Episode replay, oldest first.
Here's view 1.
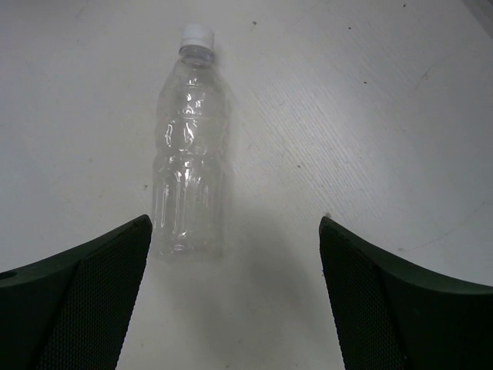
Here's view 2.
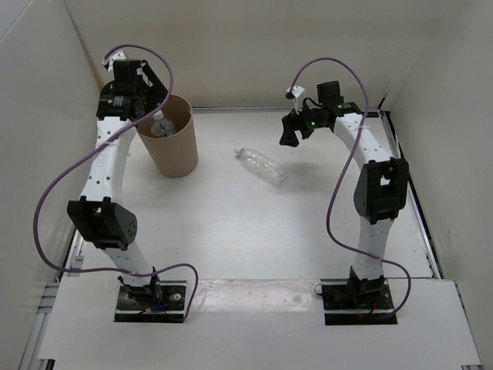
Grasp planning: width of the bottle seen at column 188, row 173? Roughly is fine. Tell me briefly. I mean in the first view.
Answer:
0.08 m, roughly.
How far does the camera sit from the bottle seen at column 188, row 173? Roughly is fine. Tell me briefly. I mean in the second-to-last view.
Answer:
Estimated at 0.31 m.
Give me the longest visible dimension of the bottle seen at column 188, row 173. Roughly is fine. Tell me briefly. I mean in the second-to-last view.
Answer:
Roughly 0.24 m at its longest.
